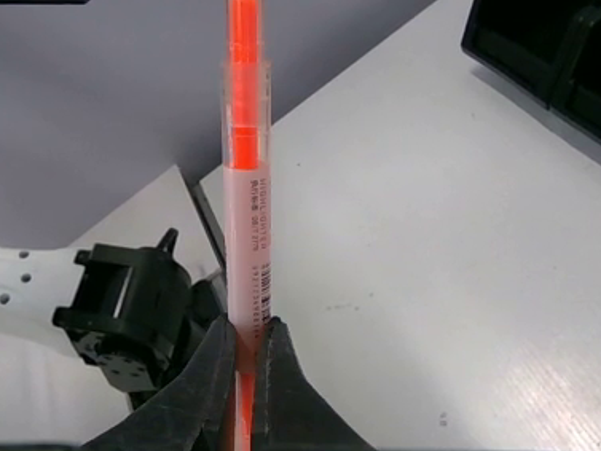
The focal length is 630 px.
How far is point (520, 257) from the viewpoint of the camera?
0.438 m

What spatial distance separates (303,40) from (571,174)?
339 millimetres

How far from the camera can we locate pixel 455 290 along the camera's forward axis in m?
0.448

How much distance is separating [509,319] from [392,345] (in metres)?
0.082

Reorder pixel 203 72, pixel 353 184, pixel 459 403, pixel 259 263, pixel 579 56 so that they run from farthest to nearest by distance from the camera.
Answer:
1. pixel 203 72
2. pixel 353 184
3. pixel 579 56
4. pixel 459 403
5. pixel 259 263

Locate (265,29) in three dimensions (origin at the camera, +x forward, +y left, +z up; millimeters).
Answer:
(663, 37, 204)

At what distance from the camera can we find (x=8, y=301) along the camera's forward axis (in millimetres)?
400

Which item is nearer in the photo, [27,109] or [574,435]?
[574,435]

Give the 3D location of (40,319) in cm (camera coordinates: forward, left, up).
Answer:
(39.5, 16.8, -6.1)

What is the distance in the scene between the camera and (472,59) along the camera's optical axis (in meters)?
0.584

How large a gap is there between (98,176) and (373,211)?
1.078ft

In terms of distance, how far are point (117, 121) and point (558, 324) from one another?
47.6cm

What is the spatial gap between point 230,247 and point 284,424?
5.6cm

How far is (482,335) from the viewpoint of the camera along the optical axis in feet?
1.368

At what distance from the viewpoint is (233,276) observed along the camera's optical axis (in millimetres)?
135

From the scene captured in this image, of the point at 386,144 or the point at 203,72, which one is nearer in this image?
the point at 386,144

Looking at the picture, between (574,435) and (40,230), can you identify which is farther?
(40,230)

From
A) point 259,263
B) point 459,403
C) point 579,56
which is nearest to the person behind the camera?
point 259,263

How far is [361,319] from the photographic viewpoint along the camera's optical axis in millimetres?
472

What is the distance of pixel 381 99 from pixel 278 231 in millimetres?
166

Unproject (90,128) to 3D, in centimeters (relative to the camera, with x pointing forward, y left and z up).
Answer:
(65.3, 22.1, 10.2)

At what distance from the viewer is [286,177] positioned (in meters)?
0.617

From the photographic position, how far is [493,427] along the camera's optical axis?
377mm
